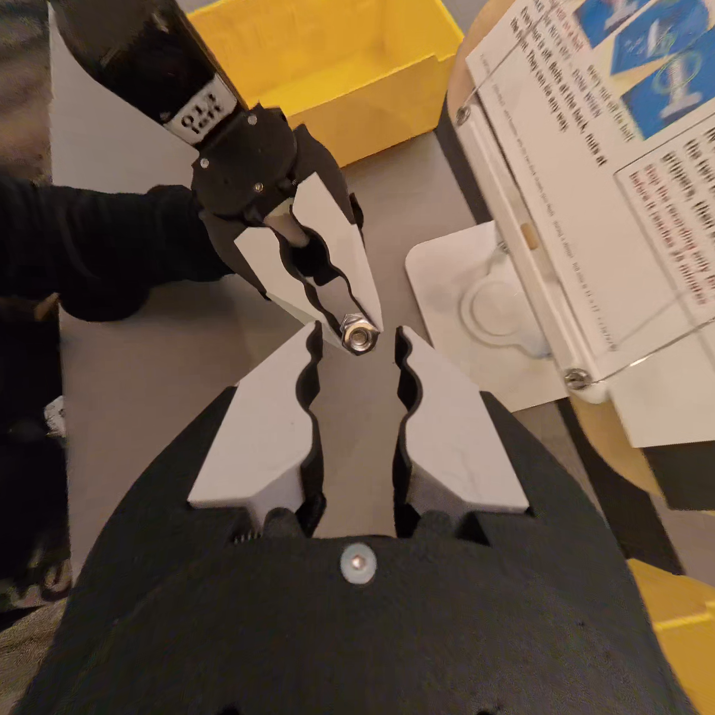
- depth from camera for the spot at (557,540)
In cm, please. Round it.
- 6 centimeters
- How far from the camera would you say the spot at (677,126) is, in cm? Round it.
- 14 centimeters
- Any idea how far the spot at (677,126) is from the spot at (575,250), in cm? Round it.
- 6 centimeters
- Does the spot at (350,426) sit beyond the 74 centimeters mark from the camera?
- no
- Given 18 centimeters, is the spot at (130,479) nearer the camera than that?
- no
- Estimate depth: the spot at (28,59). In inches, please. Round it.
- 64 inches
